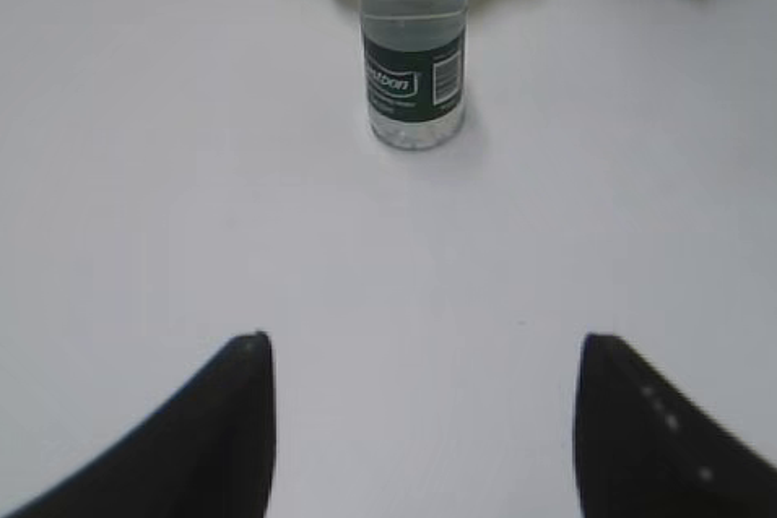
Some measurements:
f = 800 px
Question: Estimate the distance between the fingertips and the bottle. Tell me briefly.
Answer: Straight-line range from the fingertips to the bottle: 31.1 cm.

